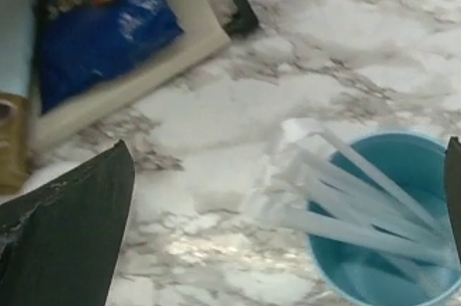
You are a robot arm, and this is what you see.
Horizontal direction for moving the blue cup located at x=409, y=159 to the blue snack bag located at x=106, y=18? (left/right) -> left
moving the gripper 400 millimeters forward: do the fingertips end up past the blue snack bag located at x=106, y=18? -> yes
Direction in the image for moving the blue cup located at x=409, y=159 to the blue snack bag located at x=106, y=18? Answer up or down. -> up
